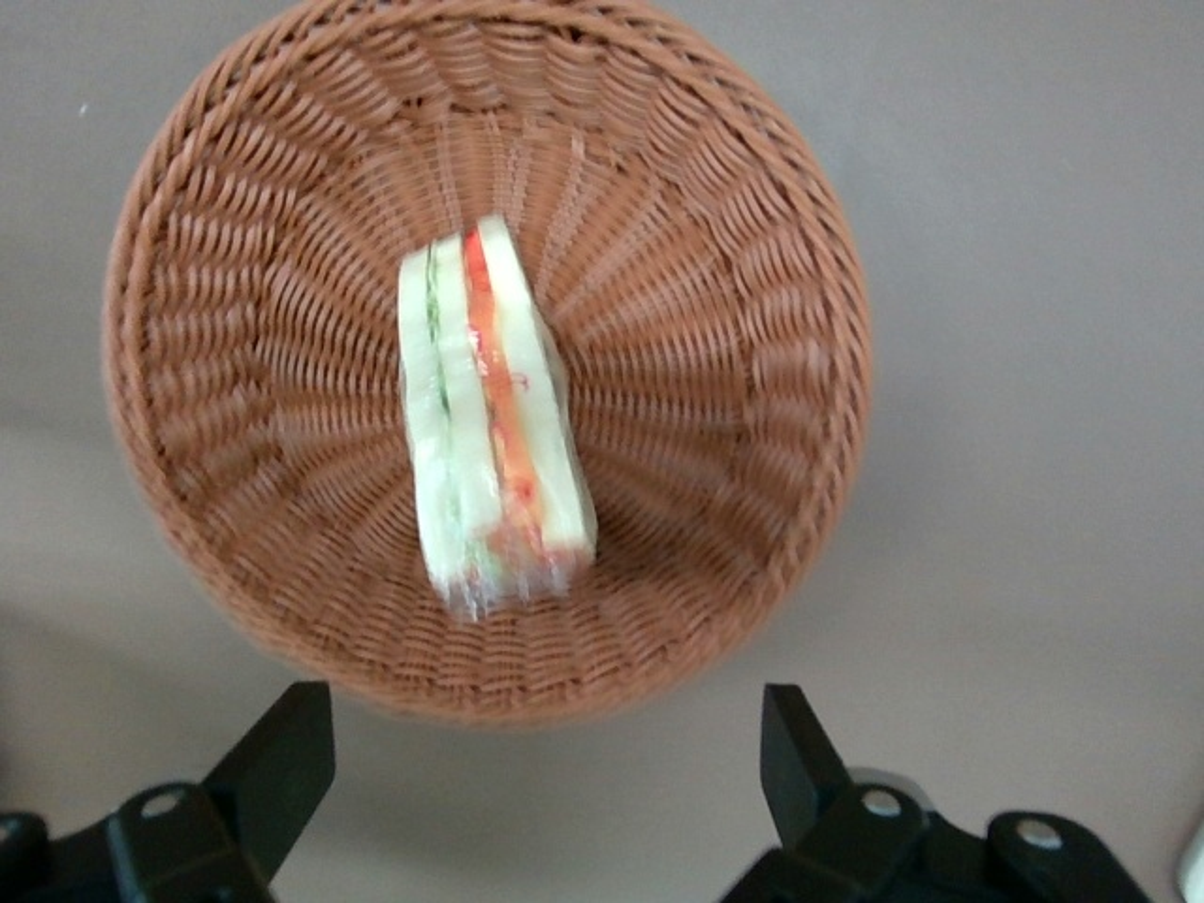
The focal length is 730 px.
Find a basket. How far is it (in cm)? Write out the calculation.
Pixel: (209, 379)
Edge pixels: (106, 363), (870, 363)
Size in pixels = 870 − 106 = 764 px
Actual size ≈ 29.0 cm
Depth = focal length × actual size ÷ size in pixels = 730 × 29.0 ÷ 764 = 27.7 cm
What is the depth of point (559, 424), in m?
0.244
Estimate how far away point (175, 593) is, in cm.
37.0
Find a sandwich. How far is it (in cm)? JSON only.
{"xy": [488, 426], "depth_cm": 23.6}
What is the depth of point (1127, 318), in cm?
31.5
